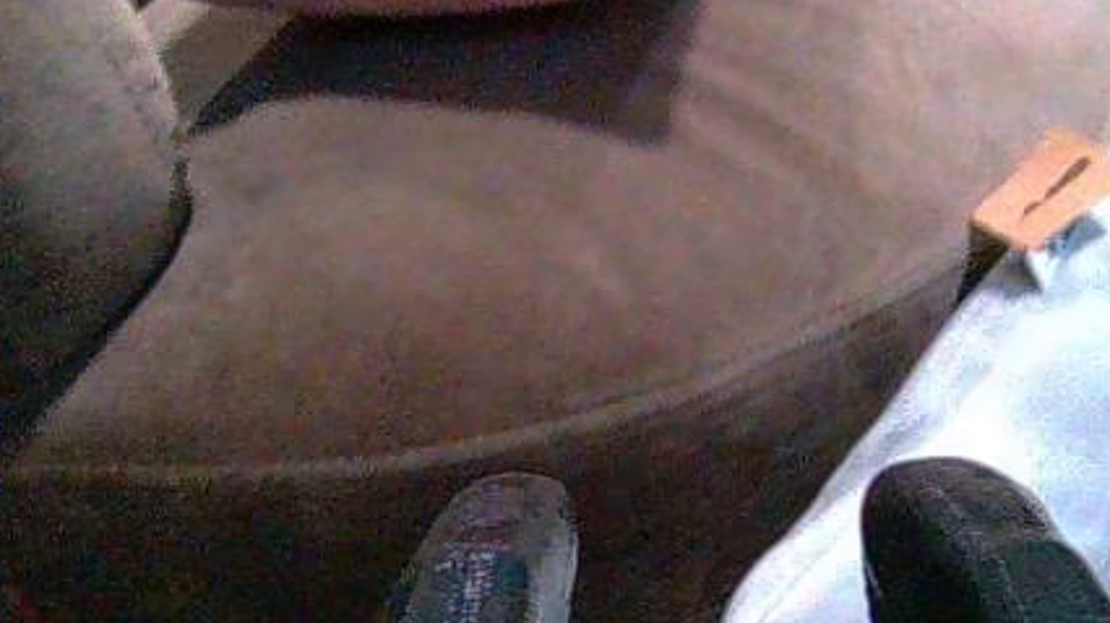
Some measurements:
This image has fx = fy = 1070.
Q: Tell me how wide the orange tag located at (1072, 173) is. [cm]
A: 4.6
Q: Find the depth of the orange tag located at (1072, 173). [cm]
A: 37.5
